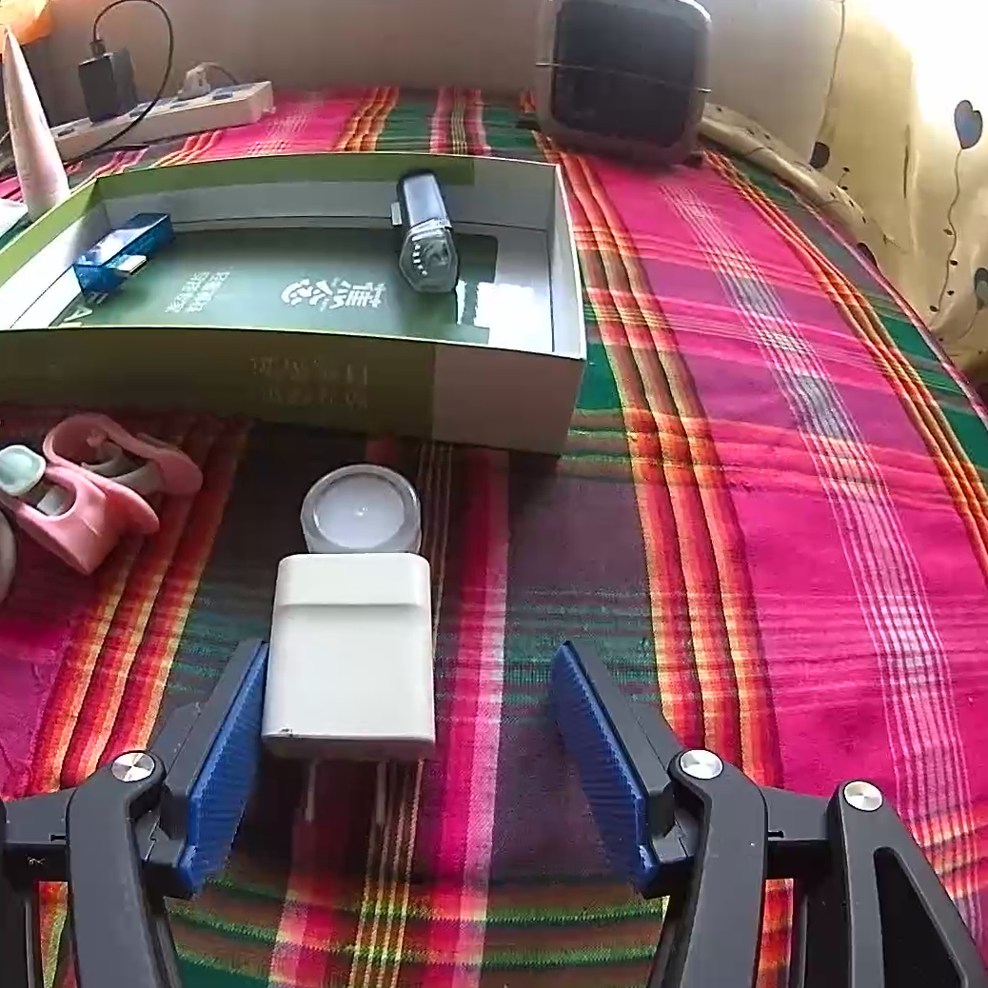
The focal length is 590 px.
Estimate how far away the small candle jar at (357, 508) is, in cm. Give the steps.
Real size ≈ 2.7 cm
Edge pixels: (301, 509), (420, 507)
Size in pixels = √((420 - 301)² + (509 - 507)²) = 119 px
Distance from the camera = focal length · real size / size in pixels = 590 · 2.7 / 119 = 13.4 cm
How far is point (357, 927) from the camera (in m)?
0.09
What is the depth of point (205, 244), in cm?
25.0
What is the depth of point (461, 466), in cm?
16.2
